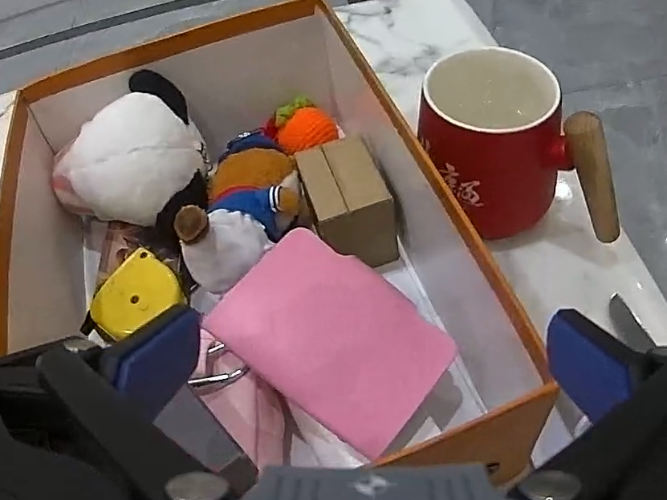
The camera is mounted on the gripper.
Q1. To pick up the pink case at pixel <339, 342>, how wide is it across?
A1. 10.0 cm

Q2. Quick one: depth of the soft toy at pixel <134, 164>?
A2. 32.4 cm

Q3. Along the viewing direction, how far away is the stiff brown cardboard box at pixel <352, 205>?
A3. 32.1 cm

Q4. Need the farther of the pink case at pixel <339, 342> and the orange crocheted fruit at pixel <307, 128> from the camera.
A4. the orange crocheted fruit

